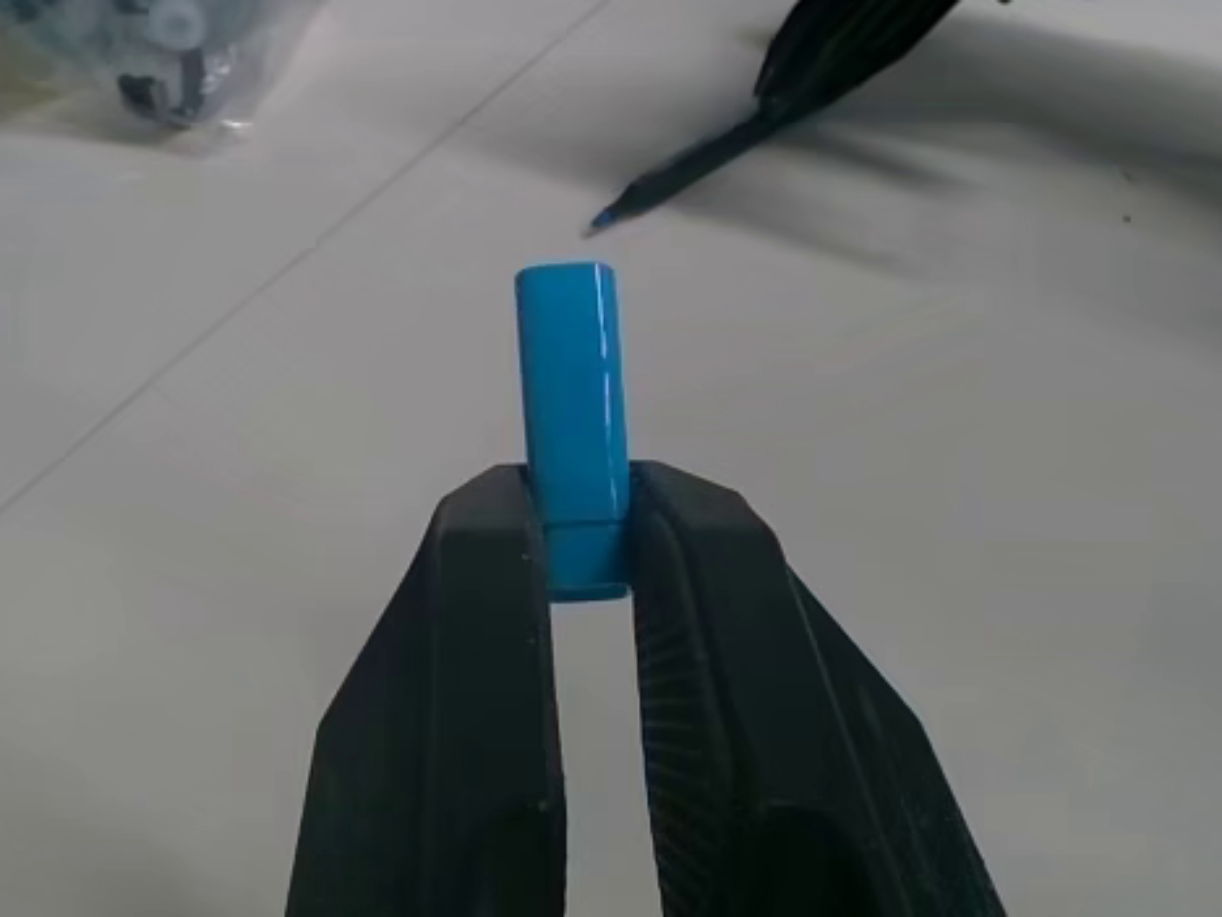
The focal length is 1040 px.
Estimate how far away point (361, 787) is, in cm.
6.3
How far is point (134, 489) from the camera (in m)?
0.281
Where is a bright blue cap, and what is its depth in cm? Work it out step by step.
Position in the image: (567, 299)
Edges: (564, 264), (586, 600)
Apparent span = √((586 − 564)² + (600 − 264)²) = 337 px
Real span ≈ 3.4 cm
Distance = focal length × real span ÷ apparent span = 1040 × 3.4 ÷ 337 = 10.5 cm
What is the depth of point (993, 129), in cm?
32.9
